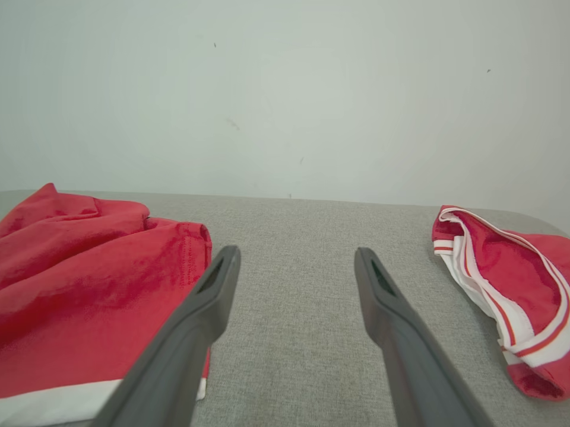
From where this photo was taken, how far away is the jersey at column 551, row 315? No need to be exact. Use a full sentence.
From where the picture was taken, the jersey at column 551, row 315 is about 192mm away.
which one closer to camera, the elastic waistband at column 195, row 251 or pixel column 557, row 361? Use a full sentence.
Of the elastic waistband at column 195, row 251 and pixel column 557, row 361, the shallower in depth is pixel column 557, row 361.
Which is nearer to us in this shot, pixel column 362, row 54 or pixel column 12, row 75? Use a full sentence.
Weighing pixel column 362, row 54 against pixel column 12, row 75 for camera distance, the nearer is pixel column 362, row 54.
Which lies at a shorter distance from the camera: pixel column 90, row 405 or pixel column 65, row 302? Use a full sentence.
Of pixel column 90, row 405 and pixel column 65, row 302, the camera is closer to pixel column 90, row 405.
Distance from camera: which is greater, pixel column 335, row 134 or pixel column 557, row 335? Use a full sentence.
In this photo, of pixel column 335, row 134 and pixel column 557, row 335, the more distant one is pixel column 335, row 134.
